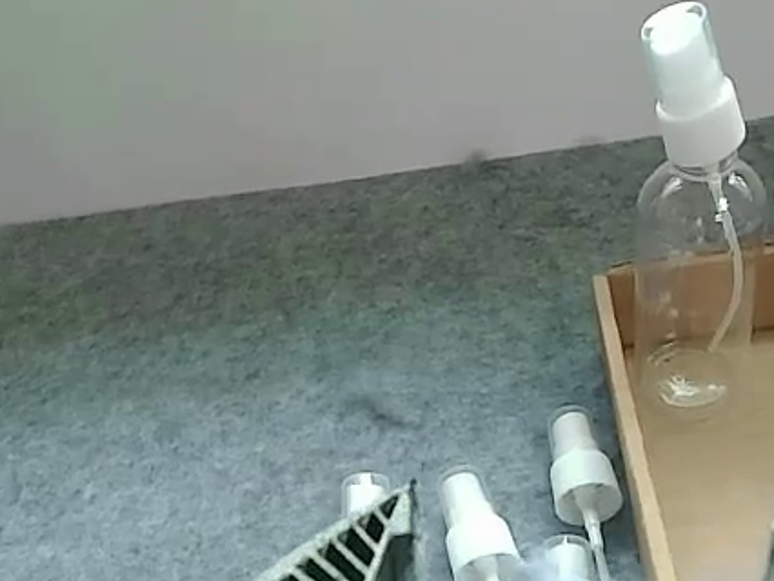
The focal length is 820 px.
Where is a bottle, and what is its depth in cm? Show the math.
Location: (704, 200)
Edges: (639, 208), (764, 211)
Apparent size = √((764 − 639)² + (211 − 208)²) = 125 px
True size ≈ 3.8 cm
Depth = focal length × true size / apparent size = 820 × 3.8 / 125 = 24.9 cm
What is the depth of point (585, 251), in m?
0.391
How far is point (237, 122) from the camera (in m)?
0.452
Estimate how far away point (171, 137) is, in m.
0.460
